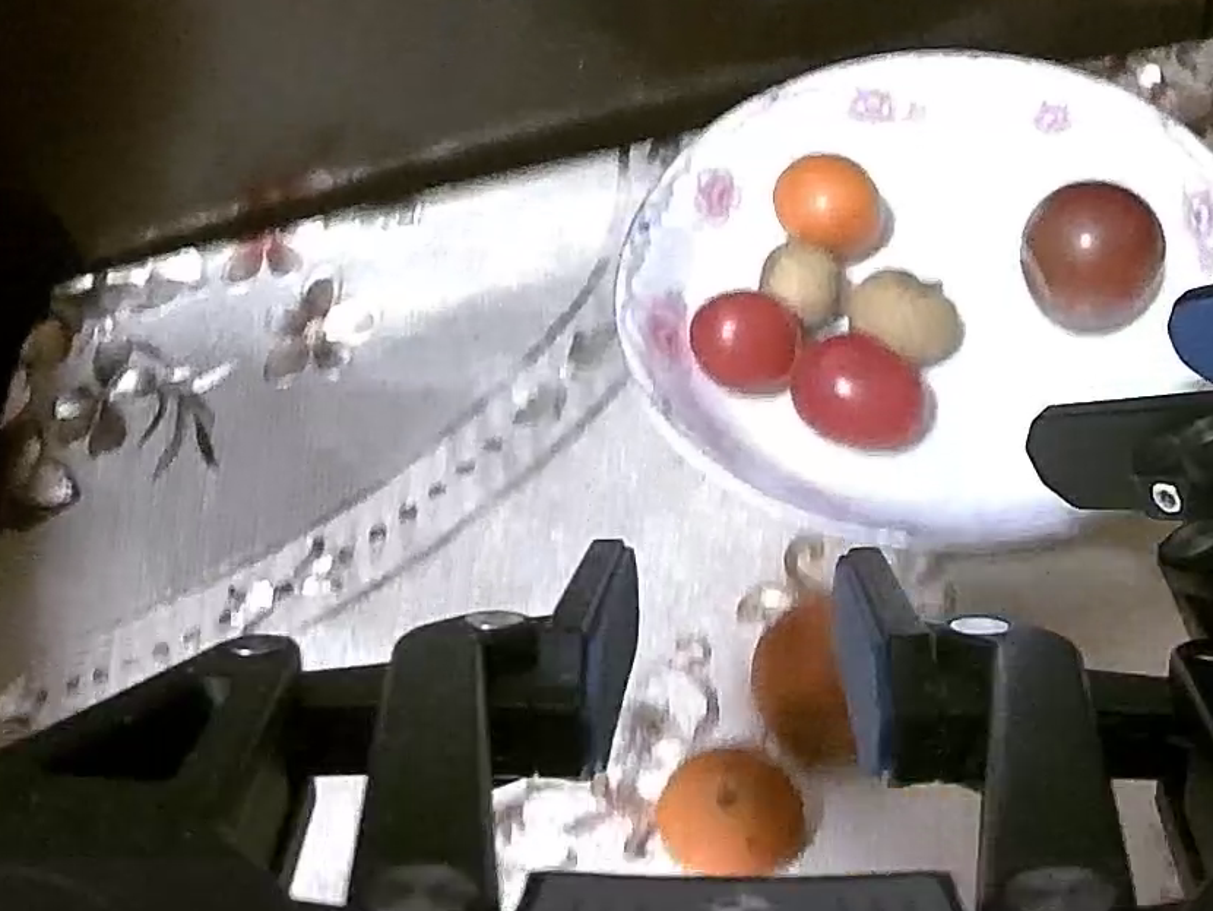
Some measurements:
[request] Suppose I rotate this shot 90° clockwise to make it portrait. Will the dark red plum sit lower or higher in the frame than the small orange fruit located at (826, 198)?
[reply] Lower.
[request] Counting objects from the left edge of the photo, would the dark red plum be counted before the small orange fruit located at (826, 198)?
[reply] No.
